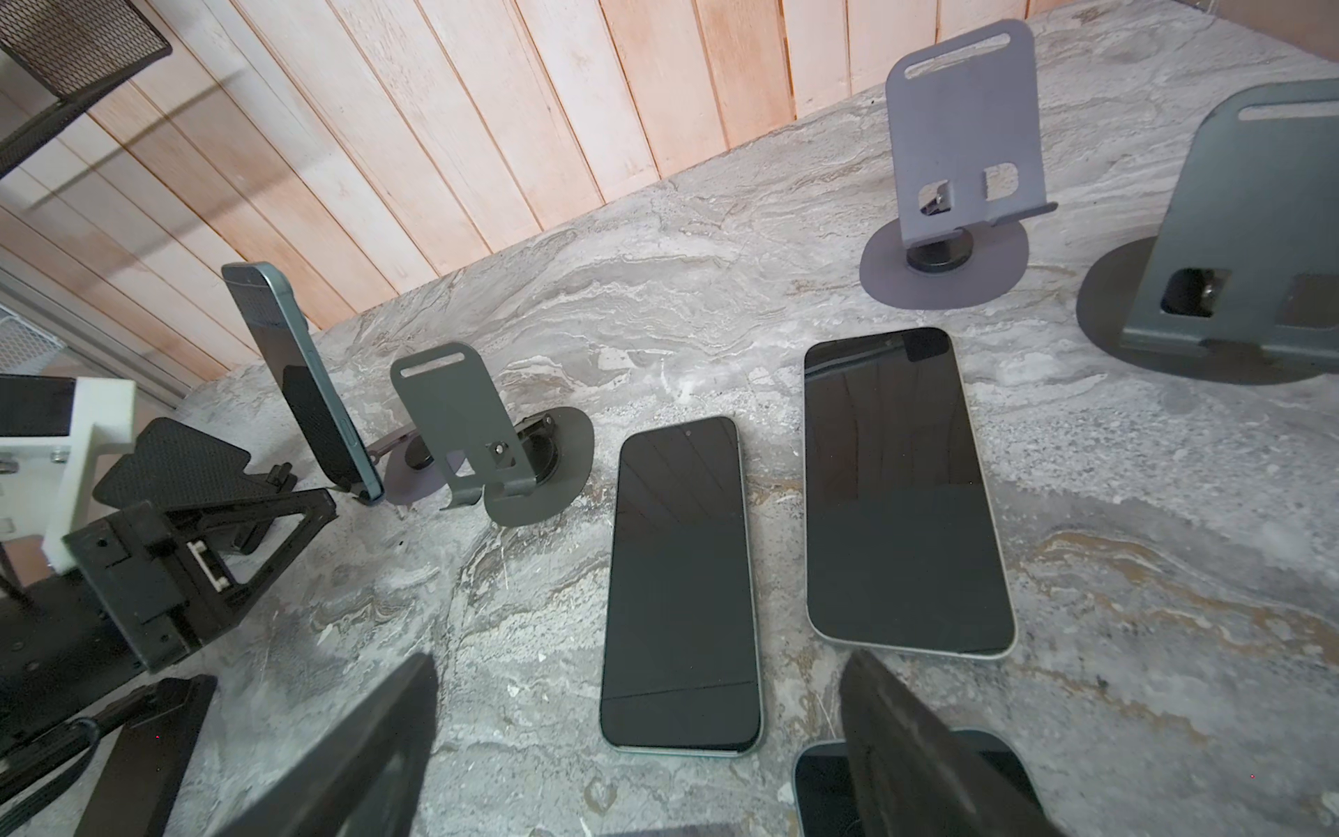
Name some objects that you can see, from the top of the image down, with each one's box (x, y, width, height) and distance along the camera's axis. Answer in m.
gray metal phone stand: [860, 20, 197, 290], 0.217 m
gray metal phone stand: [391, 342, 203, 185], 0.256 m

